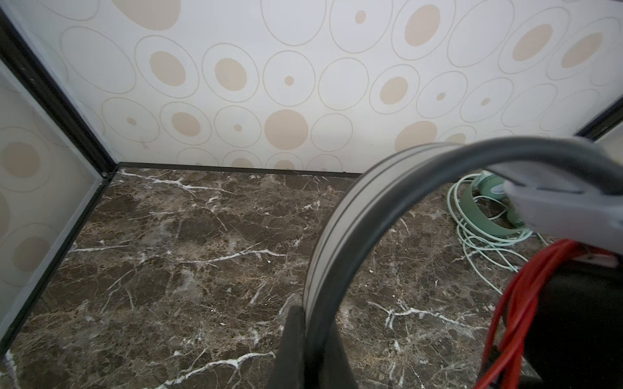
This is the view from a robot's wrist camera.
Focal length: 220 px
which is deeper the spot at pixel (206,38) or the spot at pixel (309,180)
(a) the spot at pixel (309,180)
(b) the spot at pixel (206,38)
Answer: (a)
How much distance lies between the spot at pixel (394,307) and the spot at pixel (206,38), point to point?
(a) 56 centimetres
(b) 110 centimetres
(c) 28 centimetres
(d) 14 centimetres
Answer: (a)
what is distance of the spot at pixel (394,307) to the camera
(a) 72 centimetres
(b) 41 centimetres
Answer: (b)
